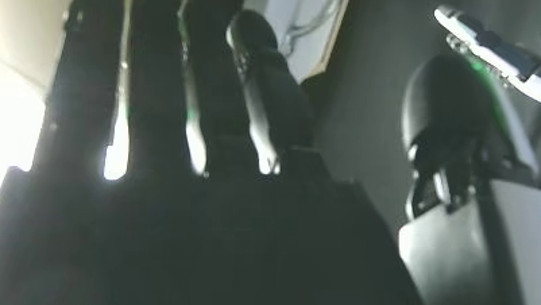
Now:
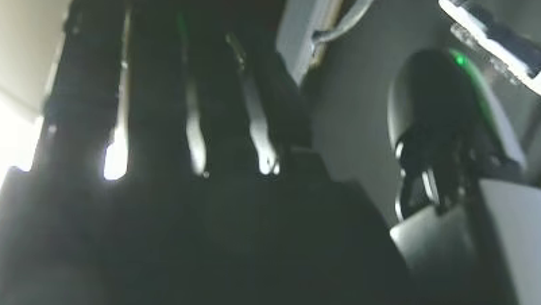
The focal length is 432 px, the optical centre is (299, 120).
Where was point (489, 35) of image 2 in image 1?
[480, 43]
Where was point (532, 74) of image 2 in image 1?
[523, 78]
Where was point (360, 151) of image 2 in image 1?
[366, 160]
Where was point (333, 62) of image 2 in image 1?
[339, 73]
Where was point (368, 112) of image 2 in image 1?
[373, 121]
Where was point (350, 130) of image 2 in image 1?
[355, 138]
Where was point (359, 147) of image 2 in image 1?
[365, 156]
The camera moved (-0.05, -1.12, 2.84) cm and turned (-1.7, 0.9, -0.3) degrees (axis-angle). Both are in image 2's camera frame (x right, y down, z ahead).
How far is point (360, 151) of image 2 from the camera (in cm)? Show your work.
In image 1: (366, 160)
Lens distortion: small
Corrected for the turn = (366, 160) rotated by (1.7, -0.9, 0.3) degrees = (359, 147)
Shift in y = 147 - 151 = -4 px, too small to triangulate
Depth by eye ≈ 116.8 cm
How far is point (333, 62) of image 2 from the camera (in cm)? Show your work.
In image 1: (339, 73)
Lens distortion: small
Corrected for the turn = (339, 73) rotated by (1.7, -0.9, 0.3) degrees = (333, 60)
Shift in y = 60 - 62 = -2 px, too small to triangulate
Depth by eye ≈ 111.6 cm
